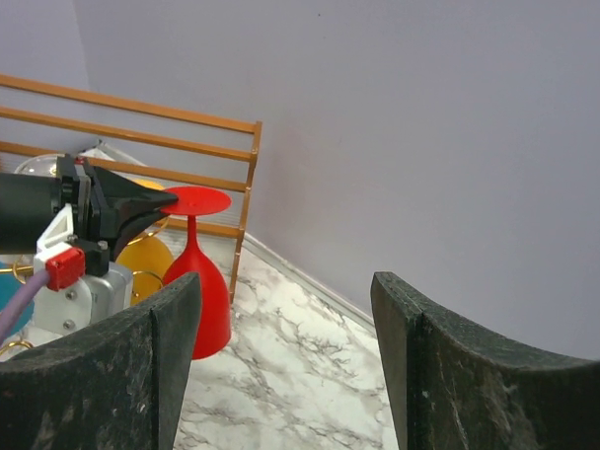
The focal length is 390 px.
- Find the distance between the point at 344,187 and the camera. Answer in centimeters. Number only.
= 69.7
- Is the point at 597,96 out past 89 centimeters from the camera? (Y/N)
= N
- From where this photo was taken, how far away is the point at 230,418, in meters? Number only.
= 0.613
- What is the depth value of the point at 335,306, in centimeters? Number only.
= 81.7
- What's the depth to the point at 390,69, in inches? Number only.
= 21.7
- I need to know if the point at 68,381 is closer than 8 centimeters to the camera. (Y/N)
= Y
